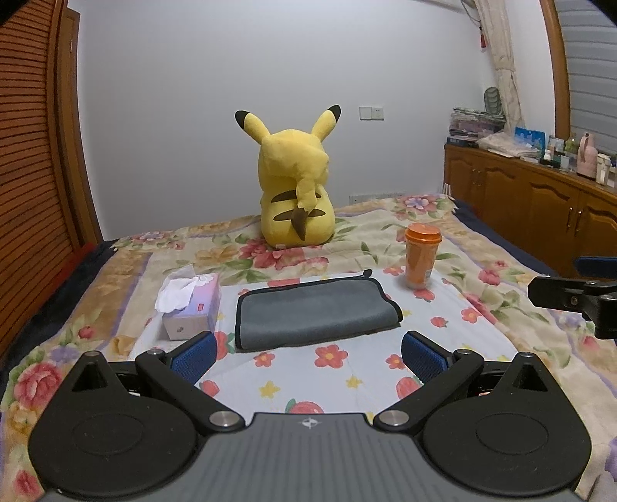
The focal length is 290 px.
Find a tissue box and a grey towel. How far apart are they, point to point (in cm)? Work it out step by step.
Tissue box: pixel (191, 305), depth ~ 49.9 cm
Grey towel: pixel (314, 310), depth ~ 55.5 cm
Gap across the image ~ 23.1 cm
Depth gap = 55.5 - 49.9 = 5.6 cm
Straight-line distance = sqrt(gap across the image**2 + depth gap**2) = sqrt(23.1**2 + 5.6**2) = 23.8 cm
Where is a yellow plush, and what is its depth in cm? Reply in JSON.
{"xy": [295, 189], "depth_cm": 83.8}
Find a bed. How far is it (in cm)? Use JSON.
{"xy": [481, 309], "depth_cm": 55.4}
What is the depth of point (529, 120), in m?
1.333
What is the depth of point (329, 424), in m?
0.059
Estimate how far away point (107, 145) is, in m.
1.445
